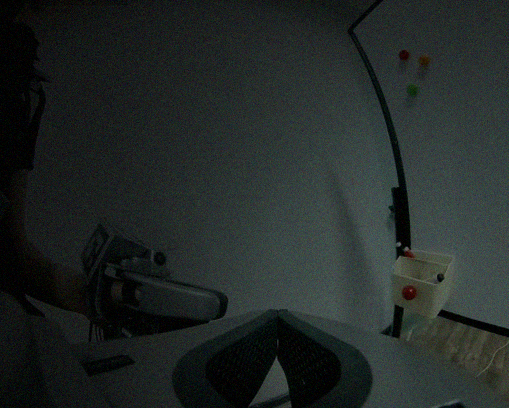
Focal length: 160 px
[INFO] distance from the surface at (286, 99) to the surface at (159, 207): 0.779 m.
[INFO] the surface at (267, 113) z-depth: 0.751 m.
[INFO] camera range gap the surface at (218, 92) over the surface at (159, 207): 0.107 m.
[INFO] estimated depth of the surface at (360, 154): 0.872 m.
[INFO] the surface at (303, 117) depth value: 0.796 m.
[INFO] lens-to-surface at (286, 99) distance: 0.787 m.
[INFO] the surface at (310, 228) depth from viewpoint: 0.729 m.
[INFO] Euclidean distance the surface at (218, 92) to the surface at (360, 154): 0.855 m.
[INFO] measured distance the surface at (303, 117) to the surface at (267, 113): 0.190 m.
